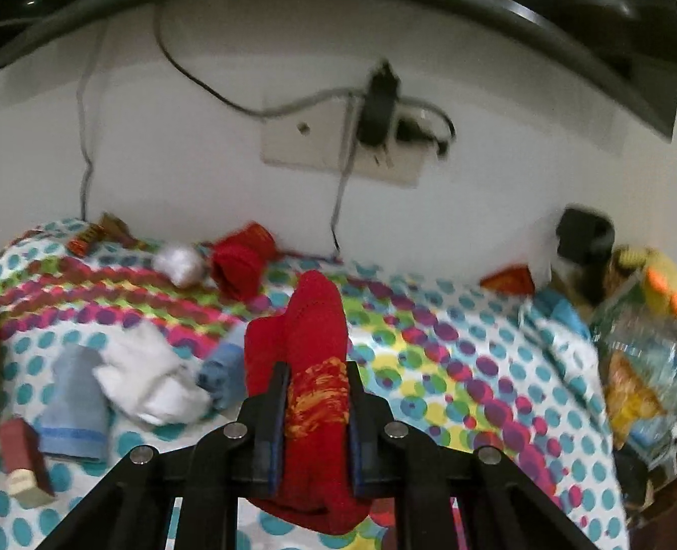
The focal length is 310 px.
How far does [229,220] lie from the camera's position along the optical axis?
364 mm

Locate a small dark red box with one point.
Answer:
[22, 459]

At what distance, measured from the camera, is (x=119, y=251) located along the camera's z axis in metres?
0.340

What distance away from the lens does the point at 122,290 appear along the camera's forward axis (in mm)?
285

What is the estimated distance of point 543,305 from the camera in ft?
1.249

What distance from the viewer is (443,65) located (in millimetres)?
251

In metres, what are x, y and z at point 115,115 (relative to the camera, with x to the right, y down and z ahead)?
(-0.270, -0.206, 0.274)

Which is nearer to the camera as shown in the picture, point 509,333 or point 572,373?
point 572,373

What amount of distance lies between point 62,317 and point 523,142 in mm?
549

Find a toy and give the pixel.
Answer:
(657,281)

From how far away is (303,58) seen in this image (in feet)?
0.833

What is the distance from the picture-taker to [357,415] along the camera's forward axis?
0.085 metres

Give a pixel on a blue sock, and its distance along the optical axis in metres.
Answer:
(75, 413), 0.136 metres

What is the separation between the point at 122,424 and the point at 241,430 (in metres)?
0.181

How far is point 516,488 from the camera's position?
0.052m

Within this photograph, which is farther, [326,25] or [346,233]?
[346,233]

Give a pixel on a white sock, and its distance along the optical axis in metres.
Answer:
[145, 378], 0.169 metres

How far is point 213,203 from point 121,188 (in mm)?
145

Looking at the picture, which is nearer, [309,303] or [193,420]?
[309,303]

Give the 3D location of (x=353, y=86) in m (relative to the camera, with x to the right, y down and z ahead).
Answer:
(0.019, -0.189, 0.271)

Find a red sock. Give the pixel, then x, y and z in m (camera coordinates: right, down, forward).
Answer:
(312,333), at (-0.010, 0.022, 0.116)

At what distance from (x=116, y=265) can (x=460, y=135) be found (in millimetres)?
432
